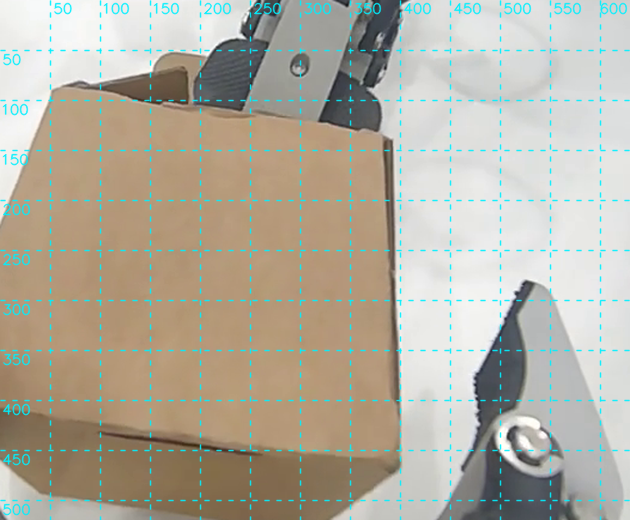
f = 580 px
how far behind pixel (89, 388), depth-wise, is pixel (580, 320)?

Around 13.0cm.

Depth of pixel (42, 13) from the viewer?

Around 25.7cm.

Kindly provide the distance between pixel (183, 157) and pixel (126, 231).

Around 2.2cm.

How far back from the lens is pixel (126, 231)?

Around 11.3cm.

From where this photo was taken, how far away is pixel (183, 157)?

Around 12.4cm.

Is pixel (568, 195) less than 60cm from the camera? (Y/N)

Y.

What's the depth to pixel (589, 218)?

Around 25.3cm.

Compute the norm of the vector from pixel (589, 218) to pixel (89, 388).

Around 22.2cm.

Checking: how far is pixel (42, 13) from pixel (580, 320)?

Around 26.8cm.

